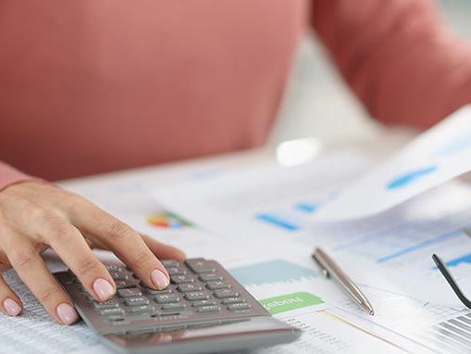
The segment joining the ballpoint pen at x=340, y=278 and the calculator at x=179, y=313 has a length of 13 cm.
